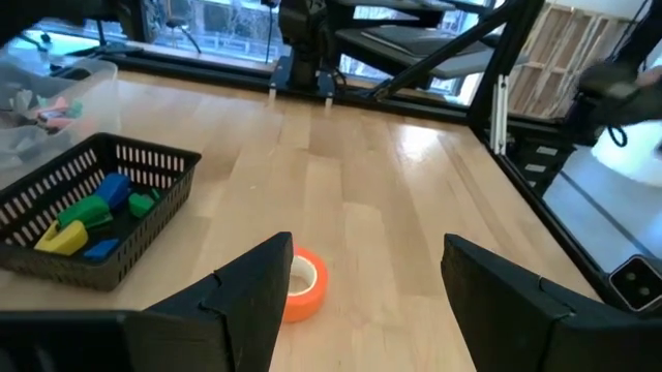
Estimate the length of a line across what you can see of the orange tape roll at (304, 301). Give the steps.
Real span ≈ 5.7 cm
Edges: (302, 319), (312, 253)
Apparent span = sqrt((312 - 302)^2 + (319 - 253)^2) = 67 px
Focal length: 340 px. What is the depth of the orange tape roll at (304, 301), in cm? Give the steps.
Distance = focal length * real span / apparent span = 340 * 5.7 / 67 = 28.9 cm
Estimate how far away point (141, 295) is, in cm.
27.0
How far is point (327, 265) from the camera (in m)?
0.333
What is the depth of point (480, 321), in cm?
8.2
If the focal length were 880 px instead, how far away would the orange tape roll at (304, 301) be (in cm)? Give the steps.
Distance = focal length * real span / apparent span = 880 * 5.7 / 67 = 74.9 cm
